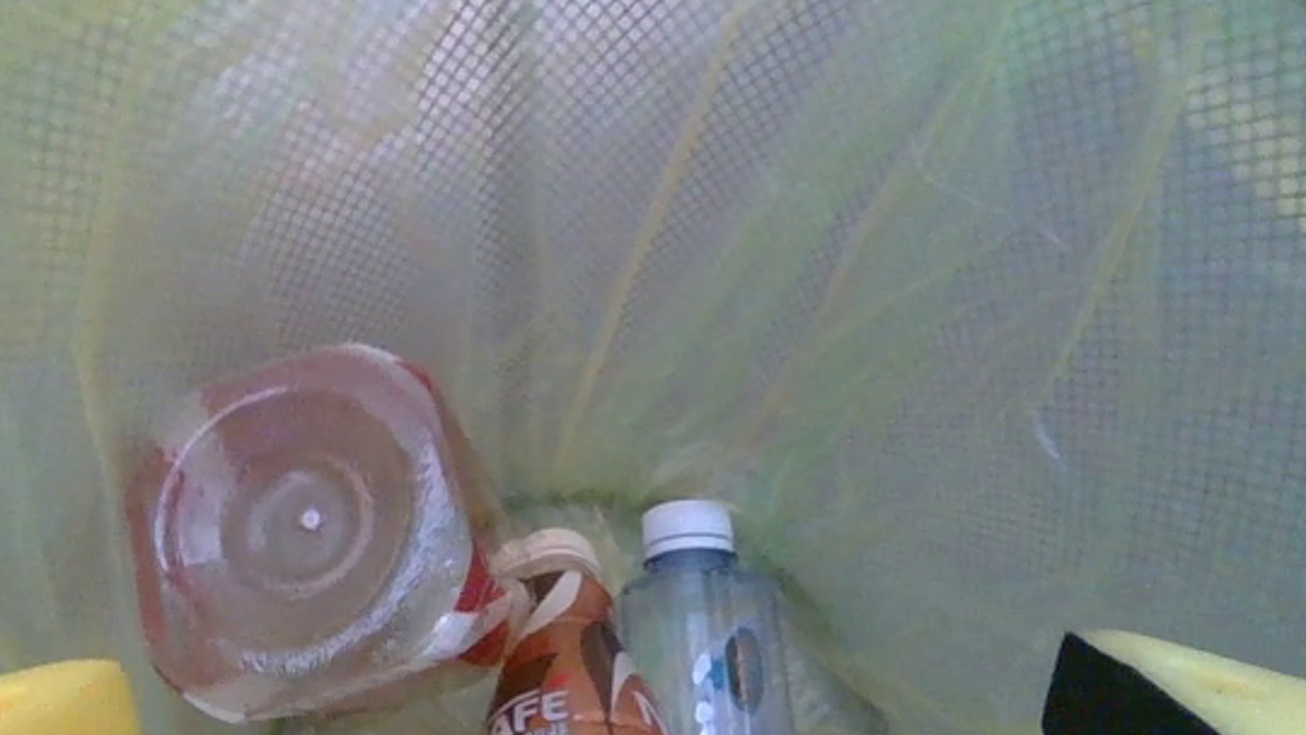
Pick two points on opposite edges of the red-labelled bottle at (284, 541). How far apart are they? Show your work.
Real size ≈ 6.3 cm
Opposite edges: (137, 578), (468, 495)
Apparent size = √((468 - 137)² + (578 - 495)²) = 341 px
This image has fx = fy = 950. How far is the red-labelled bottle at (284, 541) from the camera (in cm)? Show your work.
Distance from the camera = focal length × real size / apparent size = 950 × 6.3 / 341 = 17.6 cm
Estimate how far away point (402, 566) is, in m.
0.179
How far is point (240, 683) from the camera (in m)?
0.171
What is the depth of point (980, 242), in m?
0.188
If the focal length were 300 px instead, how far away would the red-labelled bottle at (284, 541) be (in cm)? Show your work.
Distance from the camera = focal length × real size / apparent size = 300 × 6.3 / 341 = 5.5 cm
